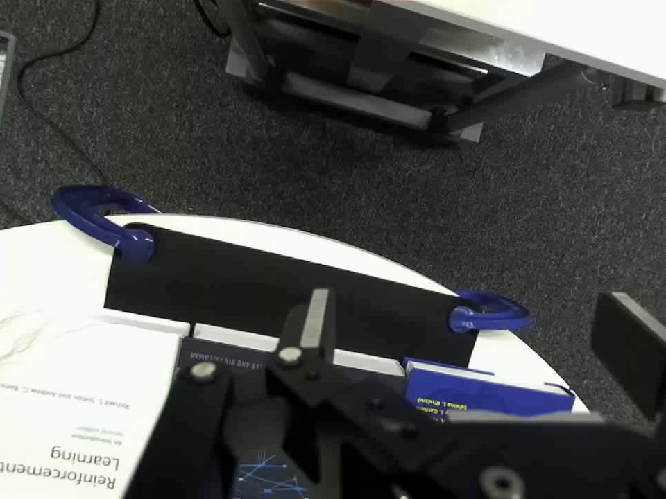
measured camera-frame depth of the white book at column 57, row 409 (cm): 45.5
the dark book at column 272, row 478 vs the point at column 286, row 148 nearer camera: dark book at column 272, row 478
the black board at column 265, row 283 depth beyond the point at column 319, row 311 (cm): 34.5
